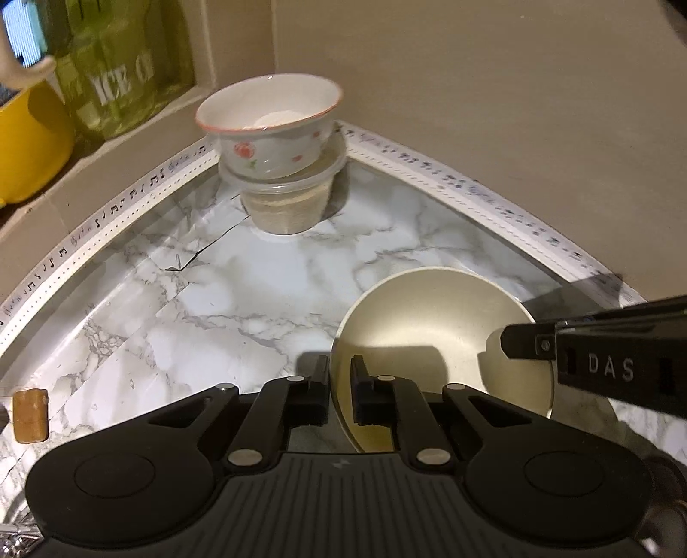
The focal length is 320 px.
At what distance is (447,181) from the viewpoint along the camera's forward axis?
260 mm

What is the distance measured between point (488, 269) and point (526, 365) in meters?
0.132

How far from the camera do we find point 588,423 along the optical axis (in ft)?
0.655

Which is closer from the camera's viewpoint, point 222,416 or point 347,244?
point 222,416

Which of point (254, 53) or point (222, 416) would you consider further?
point (254, 53)

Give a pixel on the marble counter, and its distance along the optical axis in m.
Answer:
(241, 301), 0.260 m

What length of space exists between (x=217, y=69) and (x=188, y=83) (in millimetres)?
43

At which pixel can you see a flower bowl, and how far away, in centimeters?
[271, 128], 18.8 centimeters

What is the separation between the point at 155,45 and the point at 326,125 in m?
0.178

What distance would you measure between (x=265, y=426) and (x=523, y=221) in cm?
25.0

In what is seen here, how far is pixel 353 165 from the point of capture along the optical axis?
29.8 cm

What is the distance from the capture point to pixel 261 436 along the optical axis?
6.8 centimetres

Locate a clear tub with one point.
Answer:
(287, 205)

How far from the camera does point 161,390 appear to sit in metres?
0.212

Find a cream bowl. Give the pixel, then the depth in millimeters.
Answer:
(434, 339), 196 millimeters

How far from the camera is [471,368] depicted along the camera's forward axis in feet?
0.622

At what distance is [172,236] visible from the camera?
11.43 inches

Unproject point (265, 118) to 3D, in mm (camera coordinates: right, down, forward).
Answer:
(-68, -149, 258)

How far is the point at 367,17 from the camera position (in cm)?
19.2

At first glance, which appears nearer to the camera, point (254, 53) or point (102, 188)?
point (102, 188)

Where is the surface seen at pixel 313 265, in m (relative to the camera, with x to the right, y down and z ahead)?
(-0.024, -0.016, 0.283)
